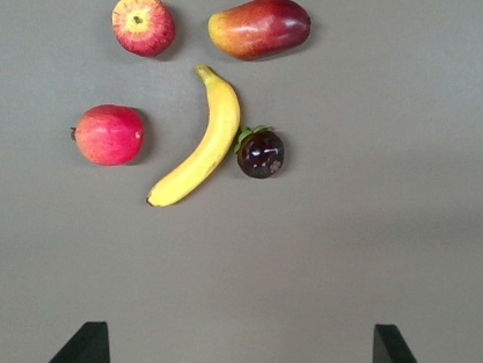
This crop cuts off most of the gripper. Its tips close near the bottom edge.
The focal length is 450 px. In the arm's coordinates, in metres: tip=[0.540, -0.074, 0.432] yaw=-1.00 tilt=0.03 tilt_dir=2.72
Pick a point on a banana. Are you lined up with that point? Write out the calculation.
Banana: pixel (181, 181)
Spot straight below the gripper: (269, 190)
Error right in the image: about -0.110 m
Error up in the image: about 0.018 m
Image right, in the arm's axes = (cos(yaw), sin(yaw)) = (cos(-1.00), sin(-1.00)) = (0.540, -0.841)
Image up, in the arm's axes = (-sin(yaw), cos(yaw)) = (0.841, 0.540)
Move = error right * image right + error up * image up = -0.110 * (0.540, -0.841) + 0.018 * (0.841, 0.540) = (-0.044, 0.102) m
New position = tip + move = (0.540, -0.074) + (-0.044, 0.102) = (0.496, 0.028) m
Distance to move = sqrt((-0.044)^2 + 0.102^2) = 0.111 m
Lined up (within 0.02 m)? 0.111 >= 0.02, so no
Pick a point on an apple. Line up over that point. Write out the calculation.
Apple: pixel (143, 22)
Spot straight below the gripper: (269, 190)
Error right in the image: about -0.138 m
Error up in the image: about 0.205 m
Image right, in the arm's axes = (cos(yaw), sin(yaw)) = (cos(-1.00), sin(-1.00)) = (0.540, -0.841)
Image up, in the arm's axes = (-sin(yaw), cos(yaw)) = (0.841, 0.540)
Move = error right * image right + error up * image up = -0.138 * (0.540, -0.841) + 0.205 * (0.841, 0.540) = (0.098, 0.227) m
New position = tip + move = (0.540, -0.074) + (0.098, 0.227) = (0.638, 0.153) m
Distance to move = sqrt(0.098^2 + 0.227^2) = 0.247 m
Already lined up (within 0.02 m)? 0.247 >= 0.02, so no
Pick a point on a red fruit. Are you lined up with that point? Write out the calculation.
Red fruit: pixel (109, 131)
Spot straight below the gripper: (269, 190)
Error right in the image: about -0.184 m
Error up in the image: about 0.081 m
Image right, in the arm's axes = (cos(yaw), sin(yaw)) = (cos(-1.00), sin(-1.00)) = (0.540, -0.841)
Image up, in the arm's axes = (-sin(yaw), cos(yaw)) = (0.841, 0.540)
Move = error right * image right + error up * image up = -0.184 * (0.540, -0.841) + 0.081 * (0.841, 0.540) = (-0.031, 0.198) m
New position = tip + move = (0.540, -0.074) + (-0.031, 0.198) = (0.509, 0.124) m
Distance to move = sqrt((-0.031)^2 + 0.198^2) = 0.200 m
Lined up (within 0.02 m)? 0.200 >= 0.02, so no
